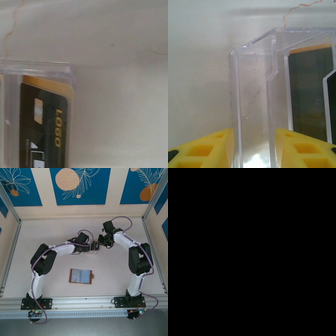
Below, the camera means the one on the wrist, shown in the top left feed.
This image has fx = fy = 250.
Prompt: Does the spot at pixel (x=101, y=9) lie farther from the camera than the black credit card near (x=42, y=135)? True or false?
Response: true

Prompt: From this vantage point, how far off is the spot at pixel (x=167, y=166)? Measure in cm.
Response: 14.6

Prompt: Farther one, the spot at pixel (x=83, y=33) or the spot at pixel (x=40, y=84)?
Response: spot at pixel (x=83, y=33)

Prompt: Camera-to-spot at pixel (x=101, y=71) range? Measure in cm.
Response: 15.3

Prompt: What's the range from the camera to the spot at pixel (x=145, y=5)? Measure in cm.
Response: 14.3

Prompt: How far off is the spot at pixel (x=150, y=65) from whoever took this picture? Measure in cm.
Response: 14.5

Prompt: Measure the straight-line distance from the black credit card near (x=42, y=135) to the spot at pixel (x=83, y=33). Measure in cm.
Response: 7.3

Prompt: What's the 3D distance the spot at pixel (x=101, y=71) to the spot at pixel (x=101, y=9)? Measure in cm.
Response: 3.7

